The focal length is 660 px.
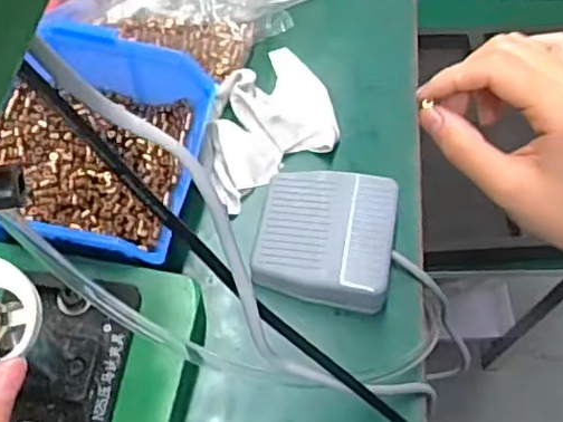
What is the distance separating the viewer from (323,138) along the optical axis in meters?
0.441

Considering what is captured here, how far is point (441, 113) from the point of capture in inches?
11.92

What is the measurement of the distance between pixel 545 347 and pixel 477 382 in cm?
16.4

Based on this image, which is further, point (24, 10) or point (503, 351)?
point (503, 351)

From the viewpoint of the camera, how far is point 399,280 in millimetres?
398

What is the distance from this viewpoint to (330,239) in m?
0.383

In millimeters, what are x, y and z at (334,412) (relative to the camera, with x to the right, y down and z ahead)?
(29, 109, 356)

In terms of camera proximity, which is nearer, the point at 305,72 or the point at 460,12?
the point at 305,72

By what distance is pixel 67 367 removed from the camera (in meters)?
0.307

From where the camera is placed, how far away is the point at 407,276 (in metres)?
0.399

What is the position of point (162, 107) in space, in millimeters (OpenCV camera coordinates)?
(-77, -67, 430)

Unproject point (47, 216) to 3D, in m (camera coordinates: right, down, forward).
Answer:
(-0.132, 0.003, 0.376)

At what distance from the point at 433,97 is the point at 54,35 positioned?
0.232 m

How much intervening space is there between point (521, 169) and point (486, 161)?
15 mm

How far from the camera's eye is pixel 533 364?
1035 millimetres

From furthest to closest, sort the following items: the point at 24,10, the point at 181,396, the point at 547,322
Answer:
the point at 547,322
the point at 181,396
the point at 24,10

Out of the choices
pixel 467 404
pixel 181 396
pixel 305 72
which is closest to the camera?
pixel 181 396

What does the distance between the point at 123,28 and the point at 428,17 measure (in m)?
0.693

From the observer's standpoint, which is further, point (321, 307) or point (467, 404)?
point (467, 404)

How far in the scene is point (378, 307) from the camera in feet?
1.284

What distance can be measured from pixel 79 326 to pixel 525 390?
3.003ft

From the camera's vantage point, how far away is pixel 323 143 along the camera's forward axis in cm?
43.9
